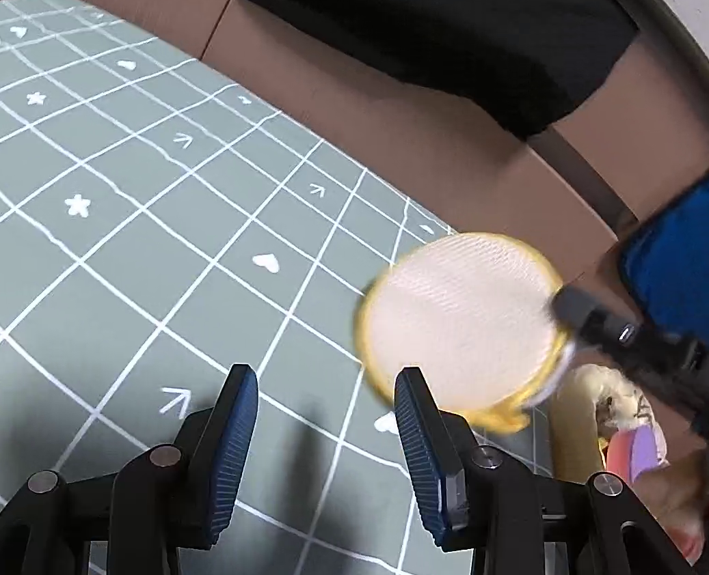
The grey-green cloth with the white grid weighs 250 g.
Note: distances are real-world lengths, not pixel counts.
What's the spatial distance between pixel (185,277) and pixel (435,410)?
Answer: ~135 millimeters
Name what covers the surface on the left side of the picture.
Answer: A grid-patterned cloth
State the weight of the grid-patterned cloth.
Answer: 250 g
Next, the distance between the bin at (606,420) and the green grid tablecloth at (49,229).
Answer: ~501 millimeters
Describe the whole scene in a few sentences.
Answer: A grey-green cloth with white grid lines, hearts, flowers and arrows covers a surface, and two black gripper fingers reach in from the bottom. To the right, a black device is next to a round, whitish object with a yellow edge, above a container of colourful items. Brownish panels, a black cloth and something blue are in the background.
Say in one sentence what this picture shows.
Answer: A gripper's two black fingers are over a grey-green cloth with a white grid pattern, while a round, pale object with a yellow rim is held by something black on the right.
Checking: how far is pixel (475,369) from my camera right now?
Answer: ~206 millimeters
